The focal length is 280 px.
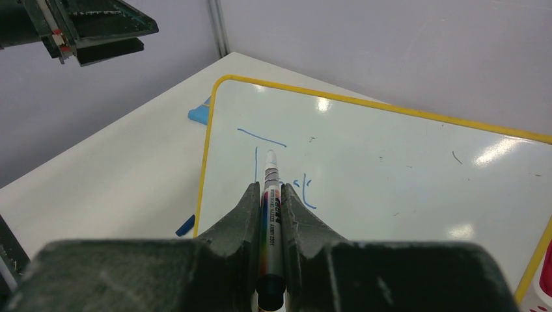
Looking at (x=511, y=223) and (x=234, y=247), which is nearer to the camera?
(x=234, y=247)

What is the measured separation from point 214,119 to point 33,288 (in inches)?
12.81

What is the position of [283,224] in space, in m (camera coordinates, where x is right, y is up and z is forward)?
(0.003, -0.026, 0.108)

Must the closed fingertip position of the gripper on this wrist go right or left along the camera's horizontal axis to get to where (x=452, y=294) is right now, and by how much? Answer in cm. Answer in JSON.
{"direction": "right", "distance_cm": 2.1}

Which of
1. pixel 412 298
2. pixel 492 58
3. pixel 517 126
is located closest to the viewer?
pixel 412 298

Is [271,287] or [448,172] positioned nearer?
[271,287]

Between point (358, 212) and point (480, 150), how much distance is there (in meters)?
0.122

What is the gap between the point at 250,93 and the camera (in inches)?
12.69

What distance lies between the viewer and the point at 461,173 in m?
0.249

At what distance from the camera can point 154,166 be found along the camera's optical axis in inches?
22.80

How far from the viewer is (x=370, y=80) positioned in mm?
676

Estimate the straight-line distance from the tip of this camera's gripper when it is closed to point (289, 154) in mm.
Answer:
167

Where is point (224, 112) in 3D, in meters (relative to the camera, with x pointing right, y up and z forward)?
(-0.061, 0.053, 0.340)

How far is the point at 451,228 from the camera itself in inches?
10.19

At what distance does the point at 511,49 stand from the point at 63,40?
2.104 ft

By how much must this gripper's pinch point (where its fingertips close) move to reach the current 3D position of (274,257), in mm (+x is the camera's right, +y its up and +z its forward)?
(2, -17, -56)

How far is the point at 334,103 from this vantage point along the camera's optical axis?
0.286m

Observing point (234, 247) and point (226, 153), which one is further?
point (226, 153)

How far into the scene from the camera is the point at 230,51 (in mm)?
924

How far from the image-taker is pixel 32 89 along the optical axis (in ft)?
1.893

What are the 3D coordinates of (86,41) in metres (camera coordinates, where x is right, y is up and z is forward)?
(-0.173, 0.107, 0.257)

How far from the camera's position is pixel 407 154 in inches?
10.42

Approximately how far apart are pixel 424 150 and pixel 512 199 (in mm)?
80

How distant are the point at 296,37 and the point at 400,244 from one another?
0.770 meters

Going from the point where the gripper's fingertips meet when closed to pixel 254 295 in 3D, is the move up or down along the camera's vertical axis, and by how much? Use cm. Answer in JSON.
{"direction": "down", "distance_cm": 2.6}

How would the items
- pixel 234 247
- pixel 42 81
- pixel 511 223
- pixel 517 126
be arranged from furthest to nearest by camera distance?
pixel 42 81 > pixel 517 126 > pixel 511 223 > pixel 234 247

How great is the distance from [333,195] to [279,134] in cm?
9.0
